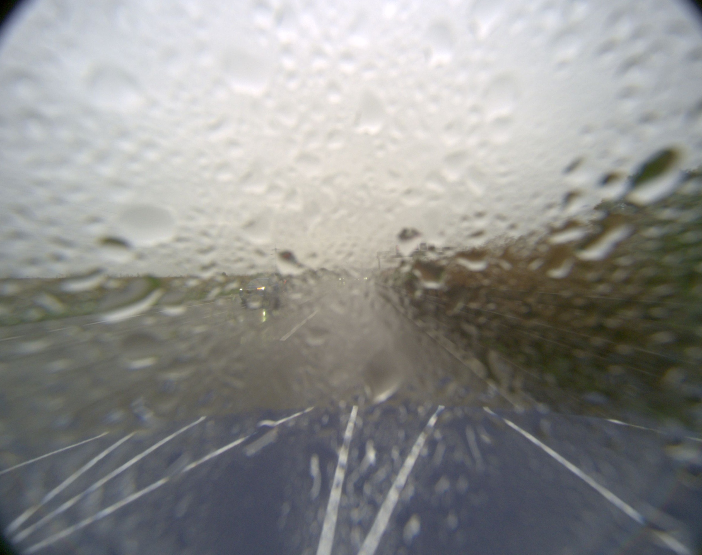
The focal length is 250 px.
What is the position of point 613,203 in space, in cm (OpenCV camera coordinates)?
(2789, -785, 2640)

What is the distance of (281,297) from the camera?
2031 centimetres

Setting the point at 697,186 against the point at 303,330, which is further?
the point at 697,186

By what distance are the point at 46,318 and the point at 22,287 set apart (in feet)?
23.8

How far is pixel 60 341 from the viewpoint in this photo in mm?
7801

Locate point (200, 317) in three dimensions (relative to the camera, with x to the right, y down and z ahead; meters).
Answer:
(-6.80, 1.81, 11.59)

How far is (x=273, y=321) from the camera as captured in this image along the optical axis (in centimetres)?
998

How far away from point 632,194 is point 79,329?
42.1 m

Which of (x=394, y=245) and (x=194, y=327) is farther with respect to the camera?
(x=394, y=245)

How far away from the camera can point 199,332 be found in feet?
26.9

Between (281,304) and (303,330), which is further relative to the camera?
(281,304)

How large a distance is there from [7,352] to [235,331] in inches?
213

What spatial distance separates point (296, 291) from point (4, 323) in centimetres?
1539

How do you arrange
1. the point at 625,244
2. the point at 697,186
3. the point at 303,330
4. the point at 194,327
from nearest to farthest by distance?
the point at 625,244 < the point at 303,330 < the point at 194,327 < the point at 697,186

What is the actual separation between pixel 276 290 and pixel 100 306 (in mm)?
10623

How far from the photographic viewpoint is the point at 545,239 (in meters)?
5.01

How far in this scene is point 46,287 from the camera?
1679 cm

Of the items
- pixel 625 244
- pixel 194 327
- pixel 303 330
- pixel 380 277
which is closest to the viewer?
pixel 625 244

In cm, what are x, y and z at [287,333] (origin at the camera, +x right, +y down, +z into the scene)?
(-191, 168, 763)

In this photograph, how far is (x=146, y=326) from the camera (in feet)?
31.7

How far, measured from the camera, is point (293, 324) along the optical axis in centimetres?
923

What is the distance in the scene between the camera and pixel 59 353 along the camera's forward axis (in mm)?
6313

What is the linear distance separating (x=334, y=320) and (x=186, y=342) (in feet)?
14.3
